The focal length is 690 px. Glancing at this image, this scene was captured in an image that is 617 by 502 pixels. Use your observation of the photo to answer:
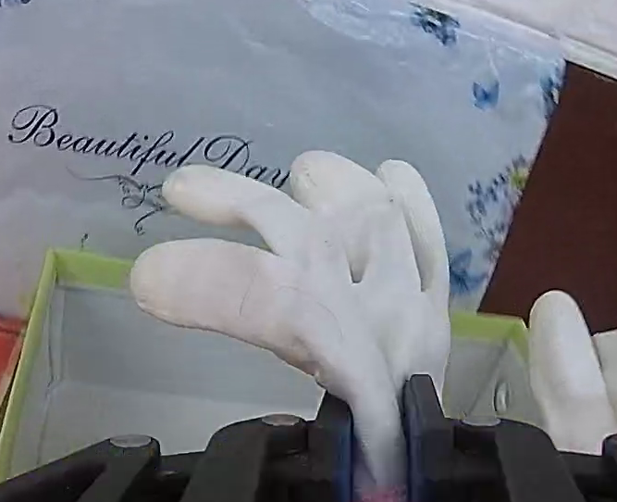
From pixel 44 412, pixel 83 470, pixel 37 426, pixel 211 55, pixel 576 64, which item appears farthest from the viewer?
pixel 576 64

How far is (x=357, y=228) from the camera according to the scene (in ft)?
0.540

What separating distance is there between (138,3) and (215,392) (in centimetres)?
22.1

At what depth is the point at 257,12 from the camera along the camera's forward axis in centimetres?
36.8

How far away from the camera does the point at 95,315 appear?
0.359 meters

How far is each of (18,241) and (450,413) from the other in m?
0.302

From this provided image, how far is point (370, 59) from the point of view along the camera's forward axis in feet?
1.280

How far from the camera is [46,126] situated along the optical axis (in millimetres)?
381

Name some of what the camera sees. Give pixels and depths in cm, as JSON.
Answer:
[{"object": "open green-rimmed box", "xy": [45, 327], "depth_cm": 31.6}]

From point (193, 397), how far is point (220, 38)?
202mm

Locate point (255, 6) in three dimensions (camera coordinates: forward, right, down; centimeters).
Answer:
(36.7, -3.1, -13.6)

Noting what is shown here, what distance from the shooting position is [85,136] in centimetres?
38.9

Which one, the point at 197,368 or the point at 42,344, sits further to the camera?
the point at 197,368

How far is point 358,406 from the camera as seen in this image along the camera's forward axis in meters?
0.136

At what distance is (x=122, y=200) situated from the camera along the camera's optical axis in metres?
0.412

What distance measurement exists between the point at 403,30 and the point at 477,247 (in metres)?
0.160

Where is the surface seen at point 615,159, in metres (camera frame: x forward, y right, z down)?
(0.445, 0.214, -0.063)

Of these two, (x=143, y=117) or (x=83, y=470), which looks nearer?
(x=83, y=470)
